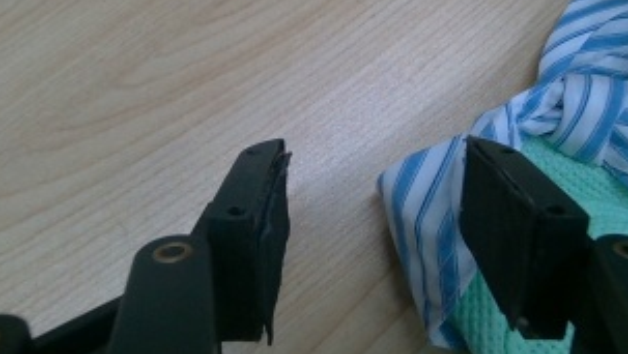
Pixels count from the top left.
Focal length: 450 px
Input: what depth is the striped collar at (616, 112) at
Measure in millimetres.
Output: Roughly 119 millimetres.
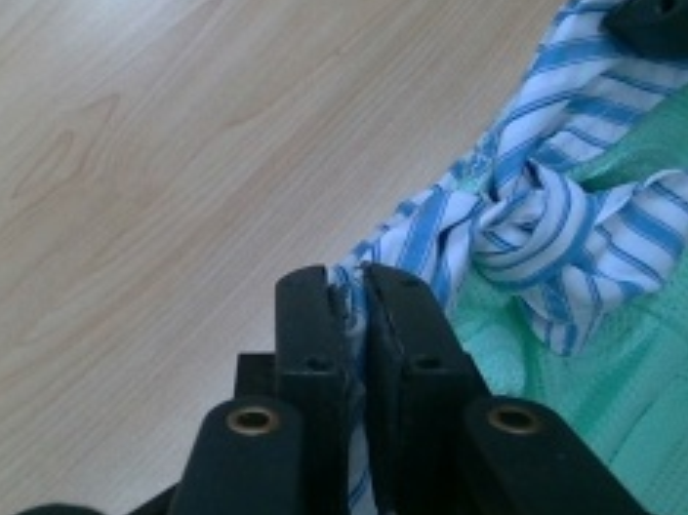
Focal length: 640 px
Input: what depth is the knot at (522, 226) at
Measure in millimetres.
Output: Roughly 141 millimetres.
